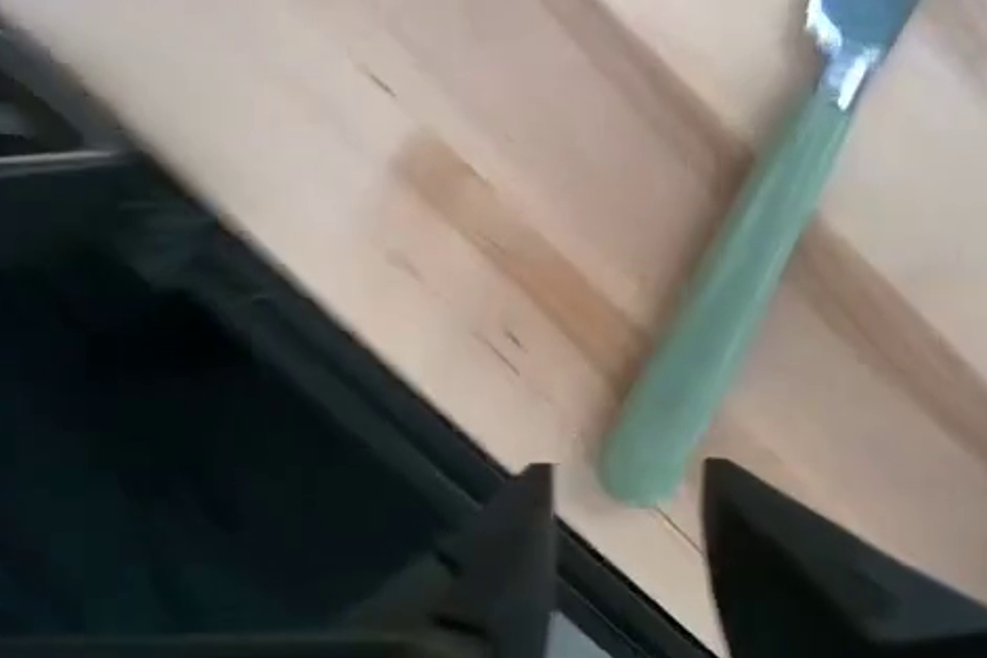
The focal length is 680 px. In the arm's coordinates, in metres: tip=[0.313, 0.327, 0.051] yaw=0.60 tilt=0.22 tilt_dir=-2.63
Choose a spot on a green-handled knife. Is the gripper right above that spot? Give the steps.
Green-handled knife: at (734, 279)
Going straight down, the gripper lands at: (661, 381)
Offset right in the image ≈ 0.015 m
Offset up in the image ≈ 0.024 m
Image right, in the arm's axes = (cos(yaw), sin(yaw)) = (cos(0.60), sin(0.60)) = (0.825, 0.565)
Image up, in the arm's axes = (-sin(yaw), cos(yaw)) = (-0.565, 0.825)
Move = offset right · image right + offset up · image up = 0.015 · (0.825, 0.565) + 0.024 · (-0.565, 0.825) = (-0.001, 0.028) m
New position = tip + move = (0.313, 0.327) + (-0.001, 0.028) = (0.312, 0.355) m
Distance to move = √((-0.001)² + 0.028²) = 0.028 m
Lined up (within 0.02 m)? 0.028 ≥ 0.02, so no
